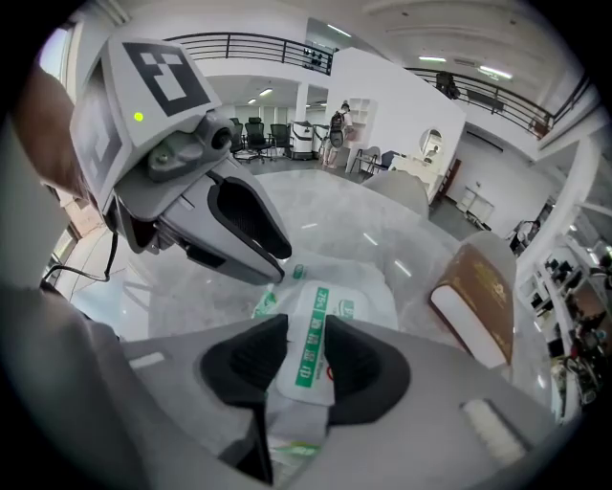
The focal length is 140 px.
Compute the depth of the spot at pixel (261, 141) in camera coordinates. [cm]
339.7 centimetres
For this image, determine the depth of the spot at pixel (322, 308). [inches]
4.6 inches
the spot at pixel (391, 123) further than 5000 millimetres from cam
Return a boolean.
false
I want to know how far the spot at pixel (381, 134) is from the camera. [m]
2.757 metres
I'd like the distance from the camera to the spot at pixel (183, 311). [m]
0.132 metres
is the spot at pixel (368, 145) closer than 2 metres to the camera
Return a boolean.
false
